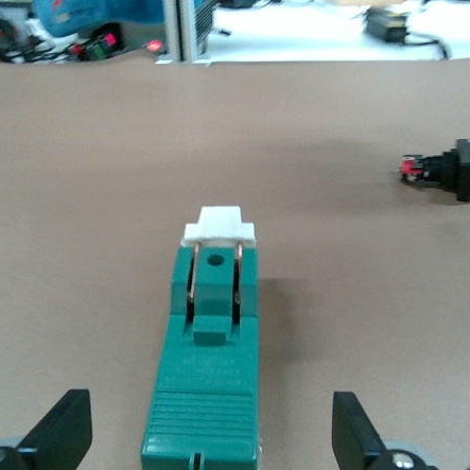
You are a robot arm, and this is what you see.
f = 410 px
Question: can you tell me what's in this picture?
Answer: a teal plastic device with a white end piece and copper-coloured metal strips sits on a tan surface between two black gripper fingers, with a small black and red part off to the right and some clutter along the top.

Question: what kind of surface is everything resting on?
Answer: it's a plain, smooth tan or brownish surface.

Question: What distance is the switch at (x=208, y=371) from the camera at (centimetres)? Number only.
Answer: 17.0

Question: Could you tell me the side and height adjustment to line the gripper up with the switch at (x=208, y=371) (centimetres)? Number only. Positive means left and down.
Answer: 0.2, -1.5

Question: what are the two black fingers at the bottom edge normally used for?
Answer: they're used to grip and pick up objects.

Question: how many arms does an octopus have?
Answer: eight

